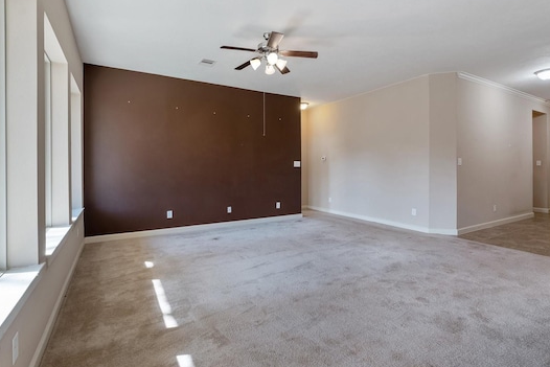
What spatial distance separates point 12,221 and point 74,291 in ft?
4.37

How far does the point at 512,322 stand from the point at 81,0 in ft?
15.0

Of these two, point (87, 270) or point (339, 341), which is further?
point (87, 270)

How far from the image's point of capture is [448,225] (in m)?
5.04

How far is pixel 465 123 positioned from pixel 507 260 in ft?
8.16

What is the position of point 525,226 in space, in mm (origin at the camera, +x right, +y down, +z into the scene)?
(4735, 801, 5677)

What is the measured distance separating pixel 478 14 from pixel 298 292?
3.34 metres

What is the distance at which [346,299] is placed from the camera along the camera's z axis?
2.63 m

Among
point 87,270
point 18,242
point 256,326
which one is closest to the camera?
point 18,242

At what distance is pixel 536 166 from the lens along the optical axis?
7.33 metres

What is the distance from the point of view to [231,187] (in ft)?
18.8

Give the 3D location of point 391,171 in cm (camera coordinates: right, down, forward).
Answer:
(229, -24, 579)

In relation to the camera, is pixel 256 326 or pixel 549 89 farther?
pixel 549 89

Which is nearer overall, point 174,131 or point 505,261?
point 505,261

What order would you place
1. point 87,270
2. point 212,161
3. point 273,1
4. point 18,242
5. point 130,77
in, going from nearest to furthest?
1. point 18,242
2. point 273,1
3. point 87,270
4. point 130,77
5. point 212,161

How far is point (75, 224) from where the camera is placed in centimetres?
346

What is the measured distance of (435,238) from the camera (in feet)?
15.6

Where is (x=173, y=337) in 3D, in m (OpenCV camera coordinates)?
(-0.71, 1.06, 2.05)

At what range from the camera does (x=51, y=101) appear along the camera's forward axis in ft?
9.55

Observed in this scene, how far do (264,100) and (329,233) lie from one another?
3.03 m

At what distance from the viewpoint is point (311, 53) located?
3.27m

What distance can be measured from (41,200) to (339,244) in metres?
3.68

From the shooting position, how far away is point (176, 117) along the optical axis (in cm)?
505
